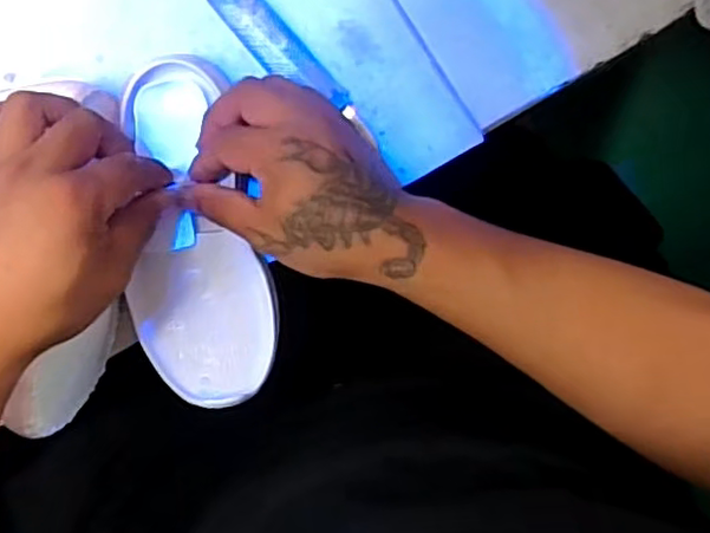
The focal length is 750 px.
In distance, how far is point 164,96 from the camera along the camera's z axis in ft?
1.452

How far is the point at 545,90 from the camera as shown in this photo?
47.8 centimetres

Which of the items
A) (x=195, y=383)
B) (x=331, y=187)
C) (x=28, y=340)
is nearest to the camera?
(x=28, y=340)

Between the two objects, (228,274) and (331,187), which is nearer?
(331,187)

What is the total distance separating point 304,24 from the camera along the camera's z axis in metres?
0.475

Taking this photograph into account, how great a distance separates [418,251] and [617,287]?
3.88 inches

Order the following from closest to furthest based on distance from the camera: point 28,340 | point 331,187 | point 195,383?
point 28,340
point 331,187
point 195,383

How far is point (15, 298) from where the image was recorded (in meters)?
0.345

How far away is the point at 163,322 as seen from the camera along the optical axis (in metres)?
0.463

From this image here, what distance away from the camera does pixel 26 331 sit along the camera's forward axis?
349 millimetres

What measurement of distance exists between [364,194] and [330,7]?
150 mm

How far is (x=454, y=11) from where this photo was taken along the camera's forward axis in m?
0.476

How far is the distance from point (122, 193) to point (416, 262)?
0.158 m

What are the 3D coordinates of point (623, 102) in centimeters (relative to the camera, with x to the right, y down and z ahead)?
(40.0, -24.9, 114.0)

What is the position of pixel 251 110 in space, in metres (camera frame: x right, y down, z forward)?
(-0.060, -0.089, 0.418)

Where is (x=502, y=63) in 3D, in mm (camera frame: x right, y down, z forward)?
(94, -131, 478)

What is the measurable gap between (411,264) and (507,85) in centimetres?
15.4

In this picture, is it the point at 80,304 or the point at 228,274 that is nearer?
the point at 80,304

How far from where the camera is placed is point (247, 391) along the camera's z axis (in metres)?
0.452

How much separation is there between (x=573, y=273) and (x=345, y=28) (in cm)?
21.4

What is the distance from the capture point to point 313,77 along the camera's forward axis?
1.533ft

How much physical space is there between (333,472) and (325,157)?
165 mm

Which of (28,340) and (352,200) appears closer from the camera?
(28,340)
